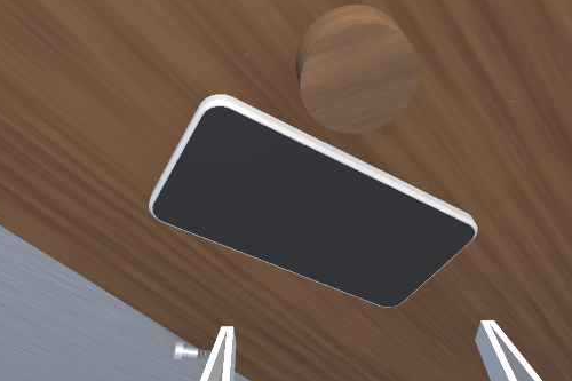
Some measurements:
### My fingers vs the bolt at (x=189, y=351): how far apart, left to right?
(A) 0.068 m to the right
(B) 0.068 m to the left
B

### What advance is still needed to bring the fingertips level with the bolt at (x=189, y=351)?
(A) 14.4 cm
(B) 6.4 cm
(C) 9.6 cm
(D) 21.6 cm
C

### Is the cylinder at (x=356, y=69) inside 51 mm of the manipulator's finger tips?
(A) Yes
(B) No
B

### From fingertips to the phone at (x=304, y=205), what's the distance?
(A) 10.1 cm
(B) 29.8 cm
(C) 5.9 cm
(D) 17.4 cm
A

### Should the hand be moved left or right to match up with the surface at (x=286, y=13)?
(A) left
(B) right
A

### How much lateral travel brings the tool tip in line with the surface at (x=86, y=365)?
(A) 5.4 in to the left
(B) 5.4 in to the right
A

